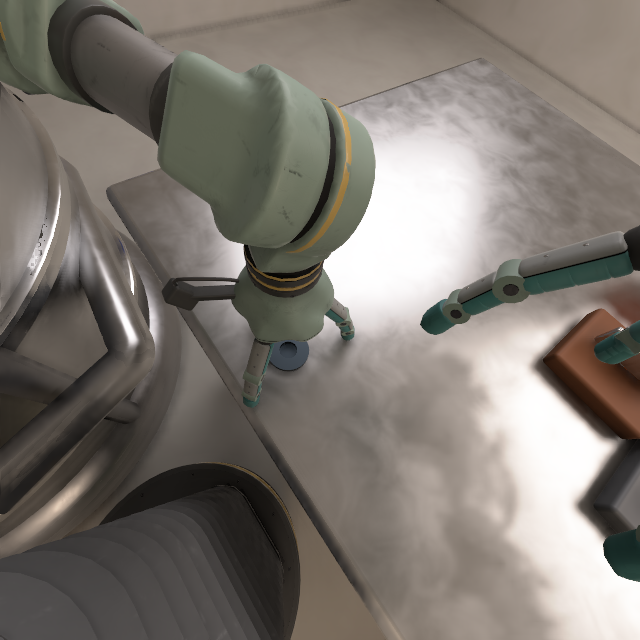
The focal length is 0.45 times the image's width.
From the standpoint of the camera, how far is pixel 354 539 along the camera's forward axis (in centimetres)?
30.9

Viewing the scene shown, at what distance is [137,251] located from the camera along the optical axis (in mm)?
1222

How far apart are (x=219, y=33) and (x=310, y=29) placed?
2.365 ft

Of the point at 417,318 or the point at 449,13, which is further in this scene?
the point at 449,13

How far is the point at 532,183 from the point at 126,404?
1.134m

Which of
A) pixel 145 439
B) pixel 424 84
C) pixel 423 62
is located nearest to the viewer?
pixel 424 84

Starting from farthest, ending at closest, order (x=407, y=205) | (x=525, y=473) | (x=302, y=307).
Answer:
(x=407, y=205) > (x=525, y=473) > (x=302, y=307)

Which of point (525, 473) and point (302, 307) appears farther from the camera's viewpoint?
point (525, 473)

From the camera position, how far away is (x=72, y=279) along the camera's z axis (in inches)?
26.31

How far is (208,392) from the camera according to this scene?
116.9 centimetres

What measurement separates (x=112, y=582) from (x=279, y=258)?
231mm

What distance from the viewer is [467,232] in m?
0.510

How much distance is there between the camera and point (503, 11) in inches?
102.88

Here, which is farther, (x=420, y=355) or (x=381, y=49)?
(x=381, y=49)

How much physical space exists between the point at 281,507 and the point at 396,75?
285.2 centimetres

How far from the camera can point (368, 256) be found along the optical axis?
46.4 cm

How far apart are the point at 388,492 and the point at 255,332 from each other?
0.751 ft

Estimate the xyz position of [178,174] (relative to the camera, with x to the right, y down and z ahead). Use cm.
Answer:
(-7.5, -7.7, 16.1)

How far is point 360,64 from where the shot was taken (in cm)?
230.3

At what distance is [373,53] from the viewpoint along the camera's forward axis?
94.27 inches

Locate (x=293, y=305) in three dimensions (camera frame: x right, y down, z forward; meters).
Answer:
(-0.021, -0.011, 0.240)

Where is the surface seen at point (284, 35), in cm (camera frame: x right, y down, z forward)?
(-27.4, -219.3, 235.3)

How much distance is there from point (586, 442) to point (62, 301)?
929 mm
